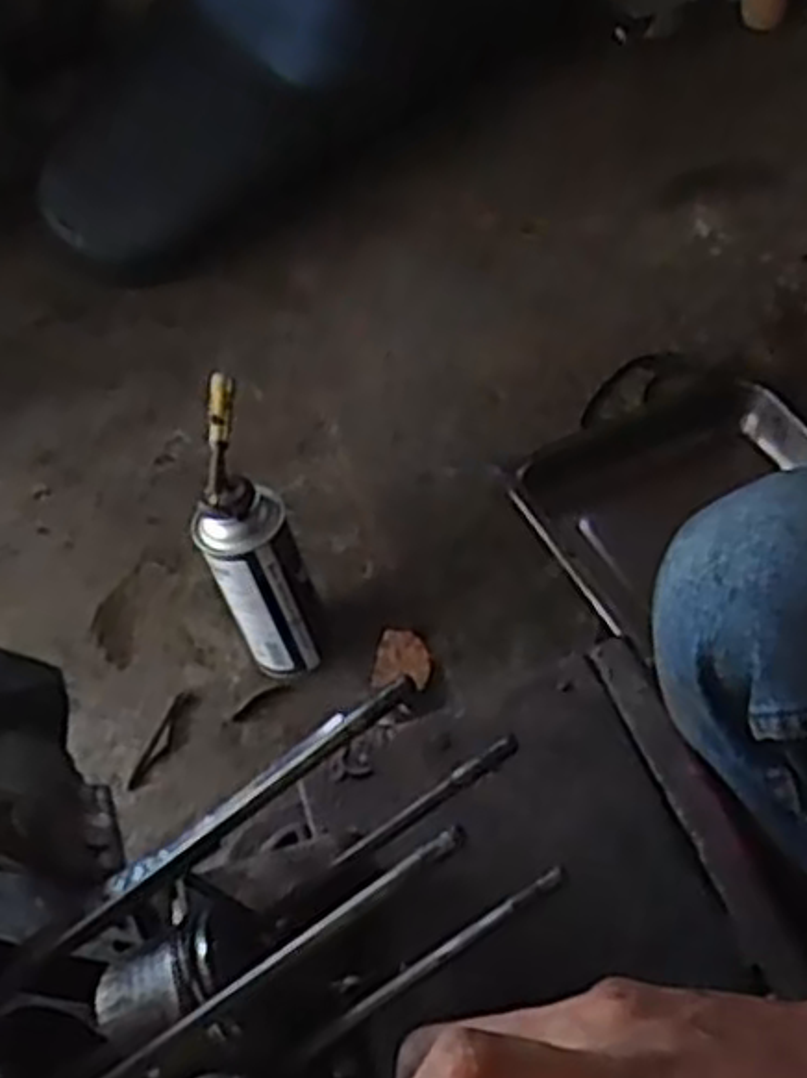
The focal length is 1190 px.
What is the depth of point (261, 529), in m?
0.883
